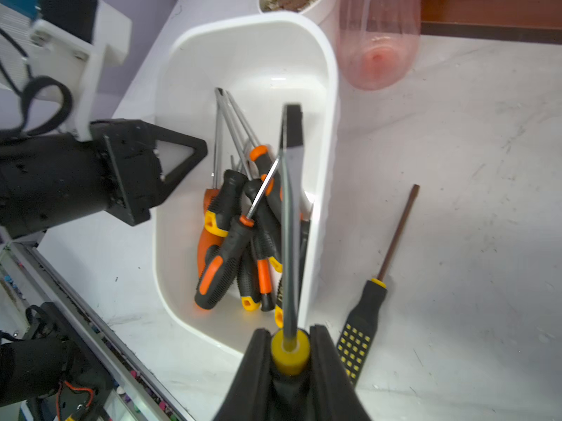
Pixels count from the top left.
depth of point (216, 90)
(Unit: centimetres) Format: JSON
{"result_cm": 25}

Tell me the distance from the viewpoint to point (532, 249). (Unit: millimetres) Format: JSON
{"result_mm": 183}

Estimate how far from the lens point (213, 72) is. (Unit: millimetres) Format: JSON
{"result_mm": 231}

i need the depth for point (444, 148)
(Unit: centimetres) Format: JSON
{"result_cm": 23}

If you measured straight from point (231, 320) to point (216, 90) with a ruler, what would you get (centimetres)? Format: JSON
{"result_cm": 22}

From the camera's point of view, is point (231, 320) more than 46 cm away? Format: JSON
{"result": false}

